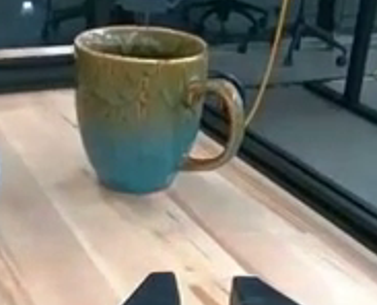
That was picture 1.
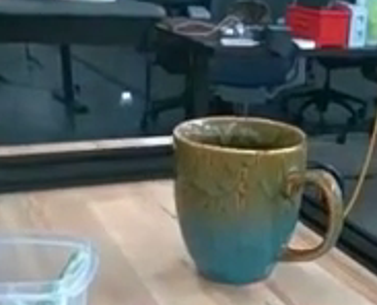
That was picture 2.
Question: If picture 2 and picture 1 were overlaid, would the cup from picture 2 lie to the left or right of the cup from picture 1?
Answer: Right.

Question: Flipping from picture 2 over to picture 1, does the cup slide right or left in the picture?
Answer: Left.

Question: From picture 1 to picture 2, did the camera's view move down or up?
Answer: Up.

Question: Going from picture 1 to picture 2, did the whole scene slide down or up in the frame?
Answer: Down.

